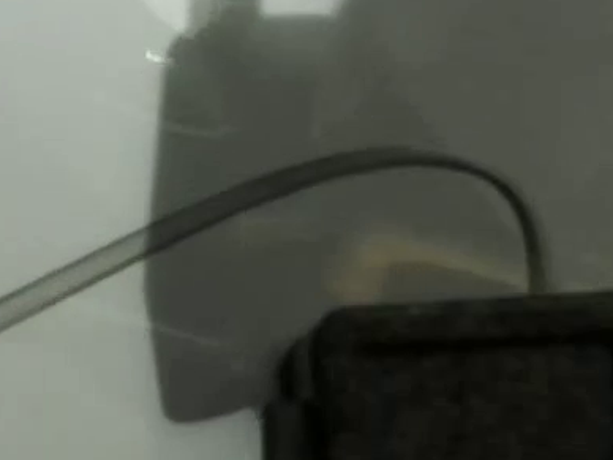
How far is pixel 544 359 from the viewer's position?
160 mm

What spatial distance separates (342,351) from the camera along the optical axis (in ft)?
0.520

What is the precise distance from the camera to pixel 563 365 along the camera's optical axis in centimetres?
16.0

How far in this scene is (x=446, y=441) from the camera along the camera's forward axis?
6.06 inches

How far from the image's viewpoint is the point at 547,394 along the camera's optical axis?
158mm

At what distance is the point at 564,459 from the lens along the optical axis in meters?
0.154

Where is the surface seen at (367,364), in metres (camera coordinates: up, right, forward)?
(-0.019, 0.008, 0.158)

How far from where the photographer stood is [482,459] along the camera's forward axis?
153 mm

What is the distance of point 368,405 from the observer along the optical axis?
0.156 meters

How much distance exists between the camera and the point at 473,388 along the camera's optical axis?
15.7 cm
